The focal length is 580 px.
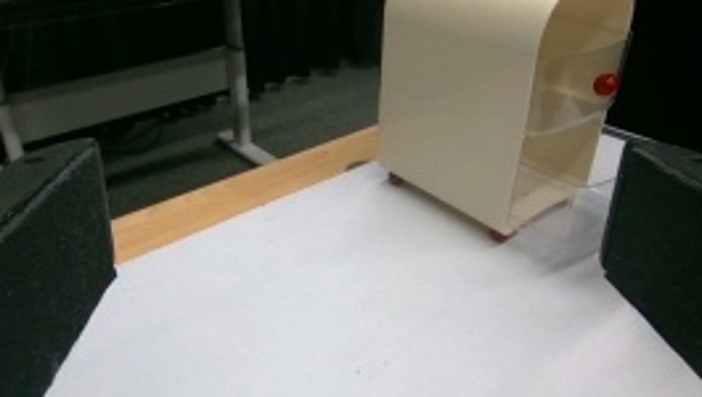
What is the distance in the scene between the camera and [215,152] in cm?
209.0

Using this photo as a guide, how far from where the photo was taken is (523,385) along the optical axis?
360 millimetres

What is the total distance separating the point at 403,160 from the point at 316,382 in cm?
24.6

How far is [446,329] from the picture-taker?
39.8 centimetres

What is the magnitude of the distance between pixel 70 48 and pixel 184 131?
0.526 metres

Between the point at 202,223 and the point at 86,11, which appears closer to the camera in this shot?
the point at 202,223

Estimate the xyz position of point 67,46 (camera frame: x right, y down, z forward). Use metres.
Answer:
(-0.955, -0.513, 1.865)

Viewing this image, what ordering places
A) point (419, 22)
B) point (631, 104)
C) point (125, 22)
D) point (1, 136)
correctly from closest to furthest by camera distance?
point (419, 22)
point (631, 104)
point (1, 136)
point (125, 22)

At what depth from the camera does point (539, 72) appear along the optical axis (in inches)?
16.01

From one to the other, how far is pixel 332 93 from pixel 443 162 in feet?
7.182

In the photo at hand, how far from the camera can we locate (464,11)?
0.436 m

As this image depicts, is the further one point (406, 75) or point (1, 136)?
point (1, 136)

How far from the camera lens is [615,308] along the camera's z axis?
425mm

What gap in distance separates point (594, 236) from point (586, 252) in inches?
1.12

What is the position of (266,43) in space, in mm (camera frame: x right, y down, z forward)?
(-372, -677, 2482)

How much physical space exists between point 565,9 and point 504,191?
168mm

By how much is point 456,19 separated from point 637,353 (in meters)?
0.266

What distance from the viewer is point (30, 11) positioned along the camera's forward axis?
0.994 m

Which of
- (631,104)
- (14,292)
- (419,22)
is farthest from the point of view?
(631,104)

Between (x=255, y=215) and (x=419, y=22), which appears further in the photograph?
(x=255, y=215)

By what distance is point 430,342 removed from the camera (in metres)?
0.388

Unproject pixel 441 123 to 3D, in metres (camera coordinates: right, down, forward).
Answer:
(0.075, -0.064, 0.488)

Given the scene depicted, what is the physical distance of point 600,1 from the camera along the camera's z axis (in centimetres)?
46.5
